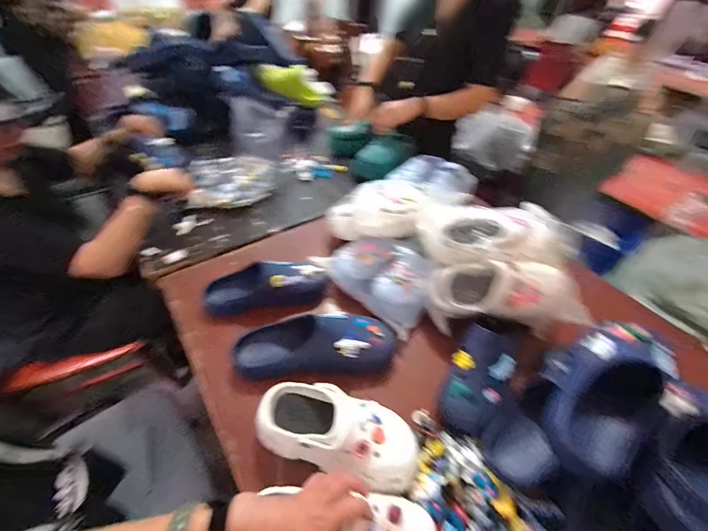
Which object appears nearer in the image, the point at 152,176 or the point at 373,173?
the point at 152,176

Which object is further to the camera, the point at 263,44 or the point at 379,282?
the point at 263,44

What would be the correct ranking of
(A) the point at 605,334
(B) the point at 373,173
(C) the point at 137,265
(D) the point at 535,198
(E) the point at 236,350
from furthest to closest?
(D) the point at 535,198, (B) the point at 373,173, (C) the point at 137,265, (E) the point at 236,350, (A) the point at 605,334

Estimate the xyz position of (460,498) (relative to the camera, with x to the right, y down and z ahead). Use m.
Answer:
(0.159, 0.348, 0.456)

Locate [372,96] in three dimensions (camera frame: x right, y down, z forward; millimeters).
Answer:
(77, -695, 1257)

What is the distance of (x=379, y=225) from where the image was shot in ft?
2.191

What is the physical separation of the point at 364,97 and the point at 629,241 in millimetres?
1490

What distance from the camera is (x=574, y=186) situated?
1537mm

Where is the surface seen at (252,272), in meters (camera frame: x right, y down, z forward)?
(-0.221, 0.015, 0.665)

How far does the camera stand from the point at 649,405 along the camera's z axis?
1.357 ft

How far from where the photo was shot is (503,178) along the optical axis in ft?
5.874

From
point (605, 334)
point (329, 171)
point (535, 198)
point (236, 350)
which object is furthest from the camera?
point (535, 198)

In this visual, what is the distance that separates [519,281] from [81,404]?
1.538 meters

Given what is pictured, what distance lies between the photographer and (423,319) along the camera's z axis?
68.8 centimetres

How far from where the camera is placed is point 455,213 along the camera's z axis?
2.095ft

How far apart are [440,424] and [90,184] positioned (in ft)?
4.968

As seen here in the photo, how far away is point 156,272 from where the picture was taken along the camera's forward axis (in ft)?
2.402

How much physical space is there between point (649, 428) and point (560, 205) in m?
1.497

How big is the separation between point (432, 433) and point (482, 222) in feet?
1.345

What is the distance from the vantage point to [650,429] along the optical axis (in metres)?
0.405

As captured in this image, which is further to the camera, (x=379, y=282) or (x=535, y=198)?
(x=535, y=198)

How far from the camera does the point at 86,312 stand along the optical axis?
3.157 feet

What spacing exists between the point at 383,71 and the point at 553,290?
1.057m
